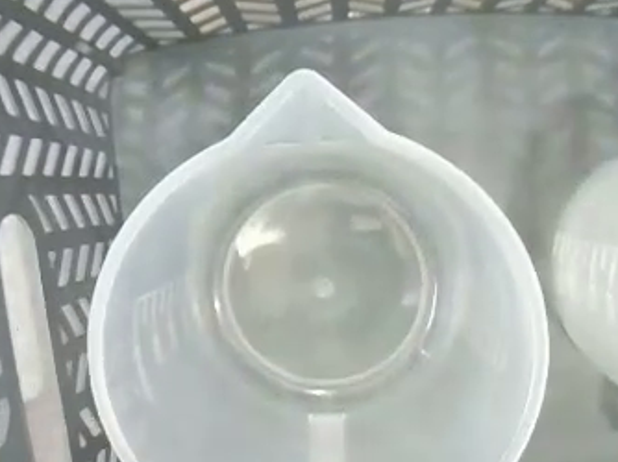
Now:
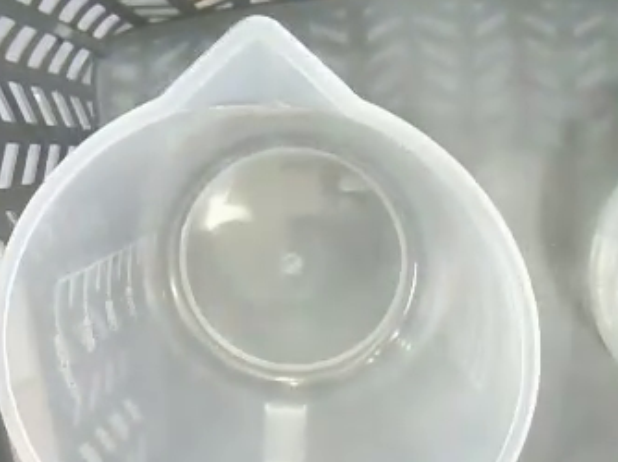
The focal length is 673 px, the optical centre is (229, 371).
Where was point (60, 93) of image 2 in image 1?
[79, 103]
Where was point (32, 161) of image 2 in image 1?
[54, 157]
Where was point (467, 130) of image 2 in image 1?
[439, 141]
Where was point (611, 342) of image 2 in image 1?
[573, 332]
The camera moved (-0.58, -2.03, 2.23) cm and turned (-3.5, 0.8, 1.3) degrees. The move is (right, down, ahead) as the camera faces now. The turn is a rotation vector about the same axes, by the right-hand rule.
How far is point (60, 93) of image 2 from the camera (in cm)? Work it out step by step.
Match in image 1: (79, 103)
Lens distortion: too large to triangulate
Estimated depth ≈ 17.8 cm
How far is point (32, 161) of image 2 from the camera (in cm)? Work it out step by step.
Match in image 1: (54, 157)
Lens distortion: too large to triangulate
Estimated depth ≈ 16.5 cm
